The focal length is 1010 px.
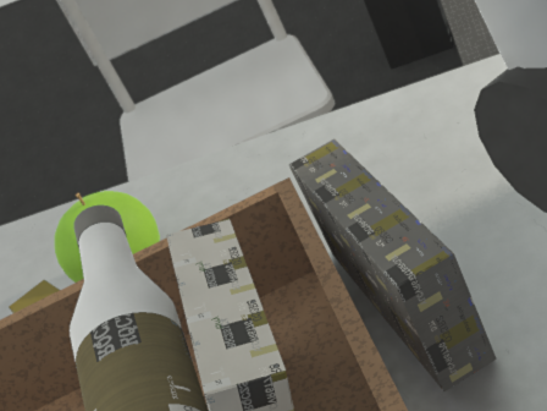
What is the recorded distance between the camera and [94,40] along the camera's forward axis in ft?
7.345

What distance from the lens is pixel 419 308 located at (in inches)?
21.97

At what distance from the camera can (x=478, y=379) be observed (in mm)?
586

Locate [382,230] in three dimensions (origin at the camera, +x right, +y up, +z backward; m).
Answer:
(0.064, -0.015, -0.594)

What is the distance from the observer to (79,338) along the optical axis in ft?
1.834

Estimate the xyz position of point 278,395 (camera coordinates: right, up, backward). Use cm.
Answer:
(0.3, -9.1, -48.8)

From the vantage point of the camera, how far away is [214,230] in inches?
24.45

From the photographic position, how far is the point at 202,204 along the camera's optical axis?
0.889m

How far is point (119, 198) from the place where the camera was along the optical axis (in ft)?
2.642

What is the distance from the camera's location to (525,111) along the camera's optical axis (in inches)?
15.51

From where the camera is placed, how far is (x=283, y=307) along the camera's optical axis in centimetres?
71.6

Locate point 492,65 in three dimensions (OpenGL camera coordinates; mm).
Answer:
(192, 123, -877)
